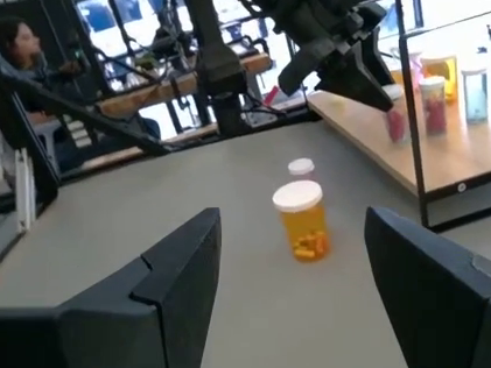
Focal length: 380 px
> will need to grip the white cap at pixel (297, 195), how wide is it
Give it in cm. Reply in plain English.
The white cap at pixel (297, 195) has a width of 4.4 centimetres.
